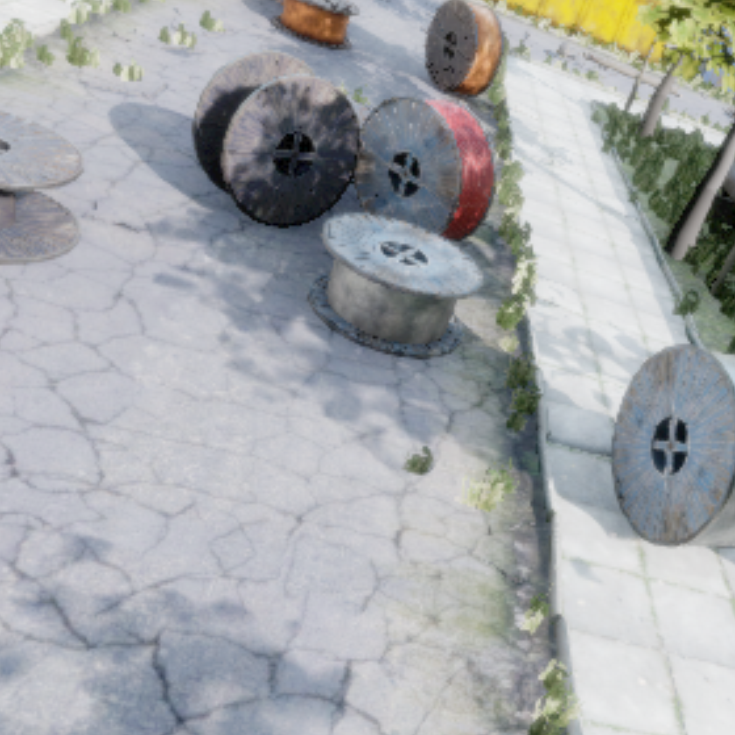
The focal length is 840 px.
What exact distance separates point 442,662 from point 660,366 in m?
4.09

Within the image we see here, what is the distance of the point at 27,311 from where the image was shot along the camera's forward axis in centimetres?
933

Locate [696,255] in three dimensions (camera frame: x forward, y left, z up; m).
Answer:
(16.96, -6.82, 2.24)

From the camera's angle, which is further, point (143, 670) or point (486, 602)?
point (486, 602)

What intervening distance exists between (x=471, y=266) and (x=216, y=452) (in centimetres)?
474

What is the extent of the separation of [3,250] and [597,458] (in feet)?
23.0

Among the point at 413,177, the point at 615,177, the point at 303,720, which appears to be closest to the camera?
the point at 303,720

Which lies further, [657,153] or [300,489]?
[657,153]

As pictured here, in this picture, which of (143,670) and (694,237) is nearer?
(143,670)

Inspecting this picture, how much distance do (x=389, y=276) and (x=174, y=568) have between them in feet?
15.6

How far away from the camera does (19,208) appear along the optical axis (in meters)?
11.1

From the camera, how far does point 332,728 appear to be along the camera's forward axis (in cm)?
575

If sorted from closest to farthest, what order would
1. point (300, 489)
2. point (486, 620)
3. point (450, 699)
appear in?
point (450, 699), point (486, 620), point (300, 489)

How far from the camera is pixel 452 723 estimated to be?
236 inches

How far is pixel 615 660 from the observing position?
6.94m

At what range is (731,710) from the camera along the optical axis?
264 inches

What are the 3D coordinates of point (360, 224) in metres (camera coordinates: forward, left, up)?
(11.38, -0.01, 1.76)

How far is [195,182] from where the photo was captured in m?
13.3

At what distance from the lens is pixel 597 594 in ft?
25.0

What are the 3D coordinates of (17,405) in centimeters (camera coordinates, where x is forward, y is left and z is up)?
(800, 302, -41)

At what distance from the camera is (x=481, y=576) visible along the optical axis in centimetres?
748

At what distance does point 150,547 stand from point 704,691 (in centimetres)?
490

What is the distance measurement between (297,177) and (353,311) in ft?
9.07
